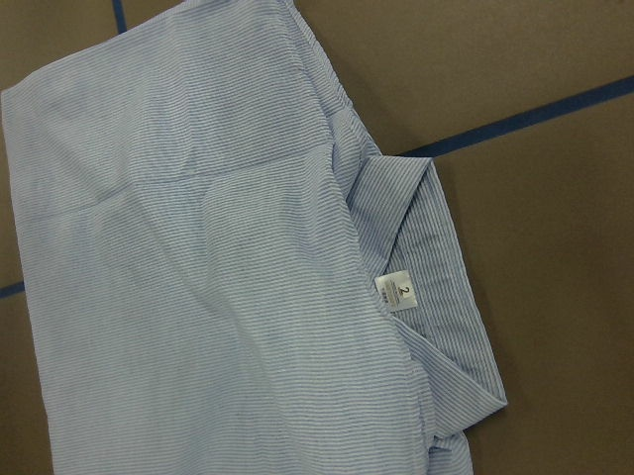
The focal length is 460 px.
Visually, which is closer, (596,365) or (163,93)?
(596,365)

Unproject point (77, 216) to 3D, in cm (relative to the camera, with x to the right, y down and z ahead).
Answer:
(-21.7, -1.8, 41.3)

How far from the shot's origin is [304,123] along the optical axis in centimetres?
34.1

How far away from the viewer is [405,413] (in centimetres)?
27.6

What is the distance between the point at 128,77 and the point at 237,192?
6.25 inches

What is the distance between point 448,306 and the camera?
0.990ft

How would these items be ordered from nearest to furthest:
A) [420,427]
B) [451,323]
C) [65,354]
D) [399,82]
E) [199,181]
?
[420,427], [451,323], [399,82], [199,181], [65,354]

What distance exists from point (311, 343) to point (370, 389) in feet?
0.16

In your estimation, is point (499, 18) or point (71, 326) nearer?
point (499, 18)

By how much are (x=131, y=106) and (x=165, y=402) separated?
252mm

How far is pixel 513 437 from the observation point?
290mm

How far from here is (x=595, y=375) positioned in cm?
27.6

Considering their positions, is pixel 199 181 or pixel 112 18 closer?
pixel 199 181

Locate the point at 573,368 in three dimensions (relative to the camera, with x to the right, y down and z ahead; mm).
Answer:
(156, 81, 281)

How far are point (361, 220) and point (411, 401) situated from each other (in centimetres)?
12.5

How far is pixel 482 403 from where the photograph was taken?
0.28 metres

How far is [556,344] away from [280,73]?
0.27 m

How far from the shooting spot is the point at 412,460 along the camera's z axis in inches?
10.95

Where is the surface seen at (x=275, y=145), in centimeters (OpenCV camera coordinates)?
(-3.2, -6.9, 34.9)

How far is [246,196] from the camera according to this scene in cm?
34.5

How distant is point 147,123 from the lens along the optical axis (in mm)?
393

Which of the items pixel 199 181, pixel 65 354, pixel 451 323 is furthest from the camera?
pixel 65 354

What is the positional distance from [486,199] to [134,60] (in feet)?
1.04
